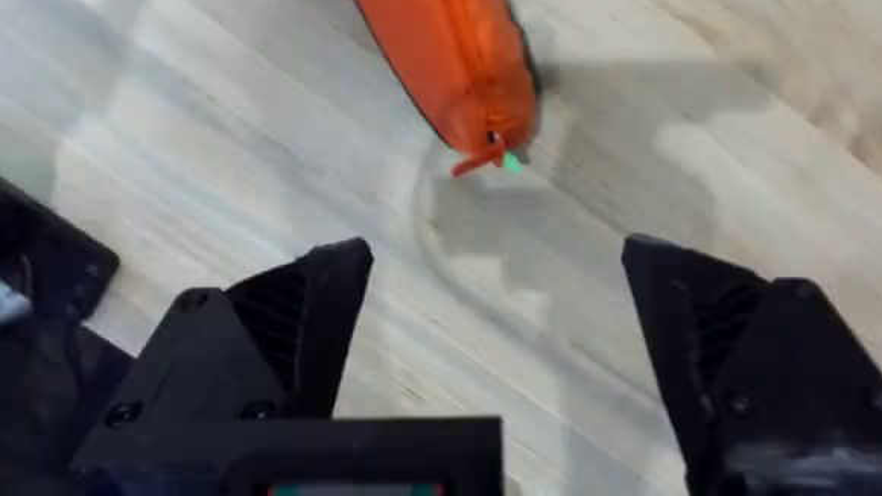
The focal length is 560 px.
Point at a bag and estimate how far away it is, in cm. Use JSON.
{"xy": [434, 25], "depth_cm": 29.7}
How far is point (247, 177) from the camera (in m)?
0.407
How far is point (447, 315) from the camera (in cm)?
42.0
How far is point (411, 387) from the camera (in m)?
0.437
